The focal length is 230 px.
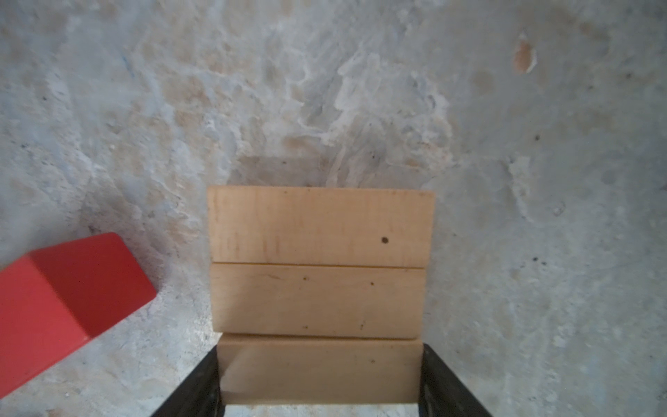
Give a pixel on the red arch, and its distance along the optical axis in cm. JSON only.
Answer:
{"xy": [72, 300], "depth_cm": 7.0}

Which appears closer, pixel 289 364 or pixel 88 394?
pixel 289 364

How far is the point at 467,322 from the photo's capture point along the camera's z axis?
0.10 m

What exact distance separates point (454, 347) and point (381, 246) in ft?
0.20

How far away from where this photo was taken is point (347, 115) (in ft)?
0.28

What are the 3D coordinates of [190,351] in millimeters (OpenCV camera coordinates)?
(-58, 52, 103)

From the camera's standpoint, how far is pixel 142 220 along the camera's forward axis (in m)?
0.09

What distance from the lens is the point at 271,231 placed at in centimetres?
7.9

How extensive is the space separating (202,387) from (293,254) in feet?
0.15

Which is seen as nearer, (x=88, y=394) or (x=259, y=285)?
(x=259, y=285)

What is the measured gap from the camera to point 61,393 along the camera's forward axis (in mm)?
107

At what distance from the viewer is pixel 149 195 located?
0.302 feet

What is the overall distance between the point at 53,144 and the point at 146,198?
3.9 cm

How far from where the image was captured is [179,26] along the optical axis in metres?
0.08

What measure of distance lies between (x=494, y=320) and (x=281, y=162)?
0.349 feet

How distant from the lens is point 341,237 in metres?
0.08

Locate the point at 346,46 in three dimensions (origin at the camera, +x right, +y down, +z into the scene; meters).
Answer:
(0.009, -0.059, 0.083)
